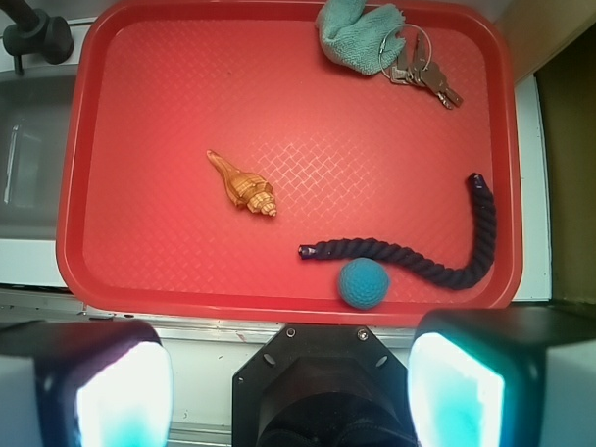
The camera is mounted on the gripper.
* **viewer distance to the spot at pixel (525, 111):** 31.3 centimetres.
* **camera depth of the tray located at (78, 181):** 28.7 centimetres.
* **the shell located at (245, 185) distance from lens:** 26.8 centimetres.
* **distance the tray located at (78, 181) to the ball located at (363, 282):** 27.4 centimetres.
* **Distance (the spot at pixel (53, 215), the cloth located at (359, 28)):** 34.2 centimetres.
* **camera depth of the cloth located at (359, 28):** 28.6 centimetres.
* **3D distance between the shell located at (245, 185) and the spot at pixel (525, 111):** 28.4 centimetres.
